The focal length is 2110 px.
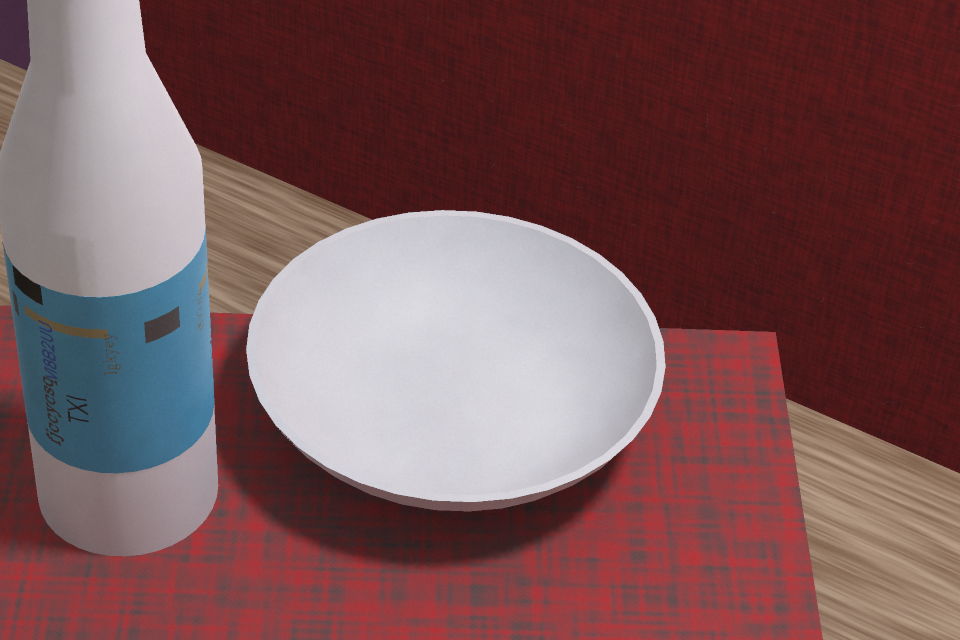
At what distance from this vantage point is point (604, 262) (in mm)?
757

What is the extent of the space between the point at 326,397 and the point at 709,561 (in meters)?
0.145

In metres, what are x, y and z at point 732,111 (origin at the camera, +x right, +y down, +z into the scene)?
(0.138, -0.114, 1.154)

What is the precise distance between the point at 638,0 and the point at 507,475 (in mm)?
486

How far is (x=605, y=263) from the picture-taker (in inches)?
29.78

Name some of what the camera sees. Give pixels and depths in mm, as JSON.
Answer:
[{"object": "bowl", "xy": [455, 359], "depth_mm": 759}]

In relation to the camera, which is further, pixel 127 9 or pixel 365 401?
pixel 365 401

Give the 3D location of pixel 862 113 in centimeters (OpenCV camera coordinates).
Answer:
(20.1, -10.8, 110.9)

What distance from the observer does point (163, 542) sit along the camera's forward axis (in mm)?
691

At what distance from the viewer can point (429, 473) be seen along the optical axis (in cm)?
71.8

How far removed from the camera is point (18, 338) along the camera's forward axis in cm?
64.5

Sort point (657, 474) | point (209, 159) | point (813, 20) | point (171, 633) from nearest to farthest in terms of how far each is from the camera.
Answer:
point (171, 633) < point (657, 474) < point (209, 159) < point (813, 20)

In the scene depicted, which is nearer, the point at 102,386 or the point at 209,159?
the point at 102,386

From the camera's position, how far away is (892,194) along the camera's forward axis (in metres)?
1.130

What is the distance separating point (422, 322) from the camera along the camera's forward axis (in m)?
0.770

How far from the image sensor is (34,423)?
0.665 metres

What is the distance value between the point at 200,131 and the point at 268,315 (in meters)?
0.686

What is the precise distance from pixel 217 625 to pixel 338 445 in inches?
3.18
